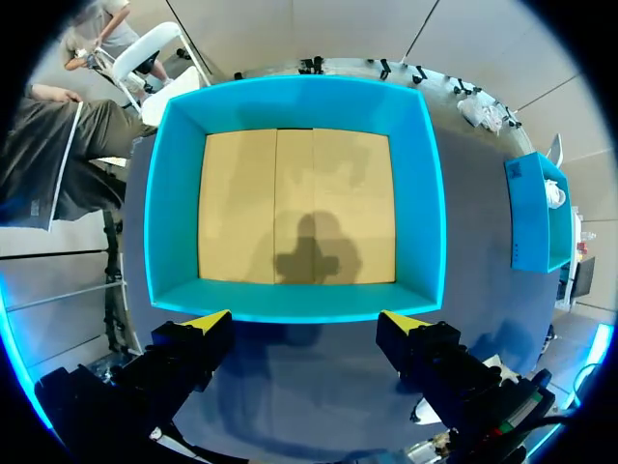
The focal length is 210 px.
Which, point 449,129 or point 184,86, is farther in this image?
point 184,86

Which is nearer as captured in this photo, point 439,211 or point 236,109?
point 439,211

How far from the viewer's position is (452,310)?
0.35 m

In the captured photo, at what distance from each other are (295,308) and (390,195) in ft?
0.83

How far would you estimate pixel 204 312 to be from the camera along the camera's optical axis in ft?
0.65

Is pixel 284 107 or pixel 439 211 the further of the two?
pixel 284 107

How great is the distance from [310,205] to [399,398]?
500mm

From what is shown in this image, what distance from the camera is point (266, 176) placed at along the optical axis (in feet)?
1.10

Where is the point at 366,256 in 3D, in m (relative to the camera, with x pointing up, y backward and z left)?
(-0.034, -0.337, -0.101)

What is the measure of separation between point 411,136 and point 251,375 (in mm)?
522

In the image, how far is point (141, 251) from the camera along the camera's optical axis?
0.34 metres

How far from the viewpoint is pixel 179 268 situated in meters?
0.27

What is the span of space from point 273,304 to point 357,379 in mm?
281

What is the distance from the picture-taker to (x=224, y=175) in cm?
33.4

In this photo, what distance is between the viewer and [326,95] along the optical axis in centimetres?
23.8

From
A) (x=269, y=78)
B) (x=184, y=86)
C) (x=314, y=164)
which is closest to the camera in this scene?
(x=269, y=78)

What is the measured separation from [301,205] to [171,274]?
235 mm

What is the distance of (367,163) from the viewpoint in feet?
1.11

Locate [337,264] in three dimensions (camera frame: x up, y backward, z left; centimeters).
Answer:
(-4.6, -33.7, -5.1)

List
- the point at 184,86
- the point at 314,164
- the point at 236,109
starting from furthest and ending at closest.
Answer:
the point at 184,86
the point at 314,164
the point at 236,109

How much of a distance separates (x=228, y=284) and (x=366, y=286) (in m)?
0.23

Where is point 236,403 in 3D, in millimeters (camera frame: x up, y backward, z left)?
(-393, -340, 167)

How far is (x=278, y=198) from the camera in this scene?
337 millimetres
